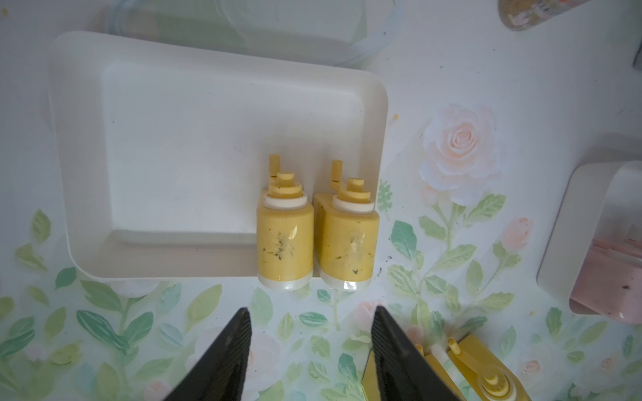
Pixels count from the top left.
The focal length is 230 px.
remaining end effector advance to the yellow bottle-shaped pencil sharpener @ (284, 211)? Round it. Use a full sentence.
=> In the pointing direction, the distance still to close between the jaws and the yellow bottle-shaped pencil sharpener @ (284, 211) is 8 cm.
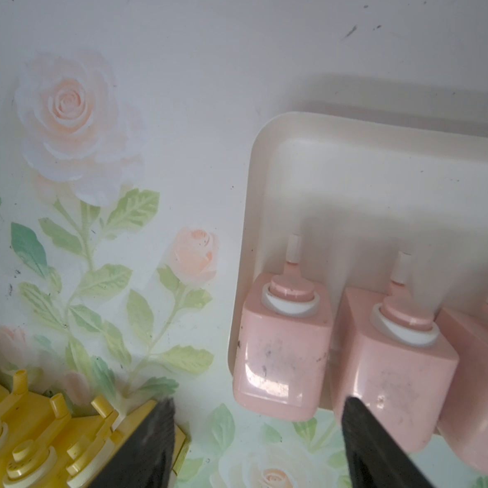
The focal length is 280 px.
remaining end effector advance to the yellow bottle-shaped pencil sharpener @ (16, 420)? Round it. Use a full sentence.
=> In the pointing direction, the distance still to close between the jaws and the yellow bottle-shaped pencil sharpener @ (16, 420) is 10 cm.
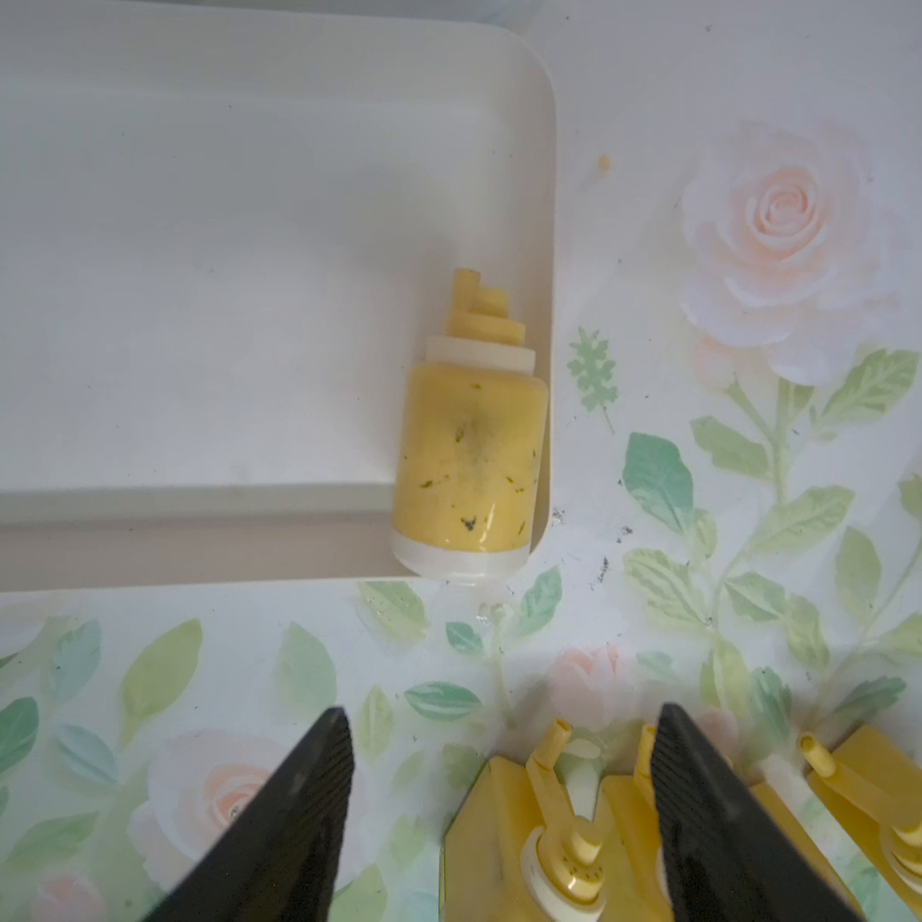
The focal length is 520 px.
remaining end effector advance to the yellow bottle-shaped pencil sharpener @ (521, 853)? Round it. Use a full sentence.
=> In the pointing direction, the distance still to close between the jaws and the yellow bottle-shaped pencil sharpener @ (521, 853) is 6 cm.
